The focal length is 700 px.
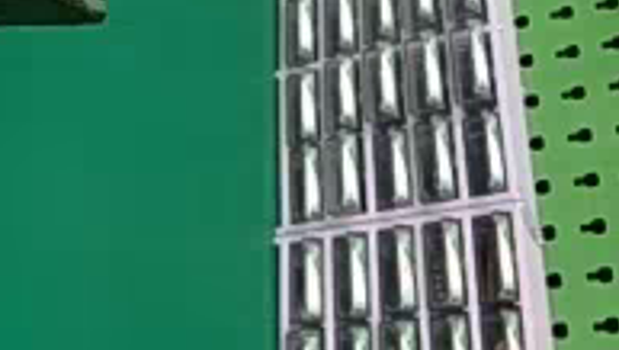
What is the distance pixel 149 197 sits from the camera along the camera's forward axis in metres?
0.488

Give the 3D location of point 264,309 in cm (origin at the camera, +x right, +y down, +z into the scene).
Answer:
(-3.7, 11.7, 60.9)

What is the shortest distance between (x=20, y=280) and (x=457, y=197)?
1.112 ft

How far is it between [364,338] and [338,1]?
0.327 m

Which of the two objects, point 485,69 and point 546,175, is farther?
point 546,175

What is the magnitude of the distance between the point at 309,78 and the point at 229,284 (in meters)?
0.220

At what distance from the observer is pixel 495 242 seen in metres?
0.547

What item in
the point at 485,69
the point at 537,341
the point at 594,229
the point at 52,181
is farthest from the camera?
the point at 594,229

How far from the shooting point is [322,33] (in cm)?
68.3

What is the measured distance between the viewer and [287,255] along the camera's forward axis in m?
0.630

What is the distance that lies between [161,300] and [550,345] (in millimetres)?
358

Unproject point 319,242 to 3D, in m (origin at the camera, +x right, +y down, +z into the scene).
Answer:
(0.011, 0.060, 0.617)

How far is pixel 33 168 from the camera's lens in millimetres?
401

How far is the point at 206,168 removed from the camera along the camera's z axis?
1.843 ft

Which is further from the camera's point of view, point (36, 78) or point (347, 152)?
point (347, 152)

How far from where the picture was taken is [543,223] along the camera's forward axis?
27.22 inches

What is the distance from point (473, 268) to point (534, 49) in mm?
324

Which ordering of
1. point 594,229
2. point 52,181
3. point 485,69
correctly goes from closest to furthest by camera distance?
point 52,181
point 485,69
point 594,229

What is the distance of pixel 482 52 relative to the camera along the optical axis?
58.8 cm

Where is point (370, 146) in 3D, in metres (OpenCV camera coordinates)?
(0.056, -0.026, 0.621)

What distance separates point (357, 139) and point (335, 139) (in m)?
0.022

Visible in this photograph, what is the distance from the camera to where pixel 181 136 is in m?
0.538

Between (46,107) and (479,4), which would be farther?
(479,4)
